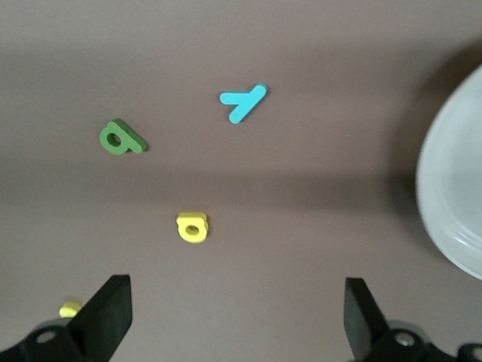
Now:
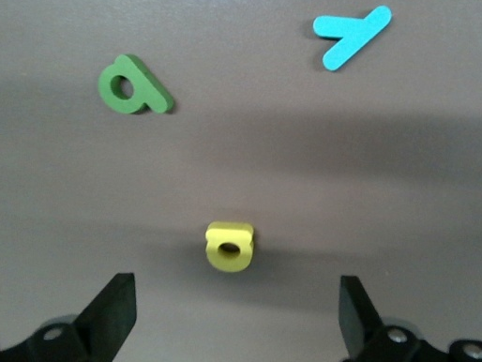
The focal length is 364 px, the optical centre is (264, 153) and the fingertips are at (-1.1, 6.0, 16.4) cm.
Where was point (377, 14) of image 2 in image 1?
[257, 90]
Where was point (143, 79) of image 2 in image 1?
[125, 134]
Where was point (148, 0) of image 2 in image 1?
[123, 85]
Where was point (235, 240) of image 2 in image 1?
[195, 223]
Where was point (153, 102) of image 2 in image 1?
[133, 147]
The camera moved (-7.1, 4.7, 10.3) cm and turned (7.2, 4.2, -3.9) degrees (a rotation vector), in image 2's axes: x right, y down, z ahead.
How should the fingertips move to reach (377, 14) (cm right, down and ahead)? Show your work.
In image 1: (257, 90)
Lens distortion: small
With the camera's turn undone = (257, 90) rotated by (-7.2, -4.2, 3.9) degrees = (233, 135)
Disparity in x = 233 - 377 = -144 px
Pixels from centre = 233 - 264 = -31 px
Depth = (focal length × move right - pixels from centre × move ahead) / disparity = (364 × (-7.1) - (-31) × 10.3) / (-144) = (-2584.4 - (-319.3)) / (-144) = -2265.1 / (-144) = 15.7 cm
Right of the camera = (x - centre x) × depth / focal length = (377 - 264) × 15.7 / 364 = 4.9 cm
Down from the camera = (y - centre y) × depth / focal length = (14 - 153) × 15.7 / 364 = -6.0 cm
Offset = (right, down, depth) - fingertips = (4.9, -6.0, 15.7) - (-1.1, 6.0, 16.4) = (6.0, -12.0, -0.7) cm
Between the fingers? no
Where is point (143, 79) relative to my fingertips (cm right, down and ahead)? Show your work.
In image 1: (125, 134)
Lens distortion: small
With the camera's turn undone = (125, 134) rotated by (-7.2, -4.2, 3.9) degrees = (94, 169)
Disparity in y = 169 - 79 = 90 px
Pixels from centre = 169 - 153 = 16 px
Depth = (focal length × move down - pixels from centre × move ahead) / disparity = (364 × 4.7 - 16 × 10.3) / 90 = (1710.8 - 164.8) / 90 = 1546 / 90 = 17.2 cm
Right of the camera = (x - centre x) × depth / focal length = (143 - 264) × 17.2 / 364 = -5.7 cm
Down from the camera = (y - centre y) × depth / focal length = (79 - 153) × 17.2 / 364 = -3.5 cm
Offset = (right, down, depth) - fingertips = (-5.7, -3.5, 17.2) - (-1.1, 6.0, 16.4) = (-4.6, -9.5, 0.8) cm
Between the fingers? no
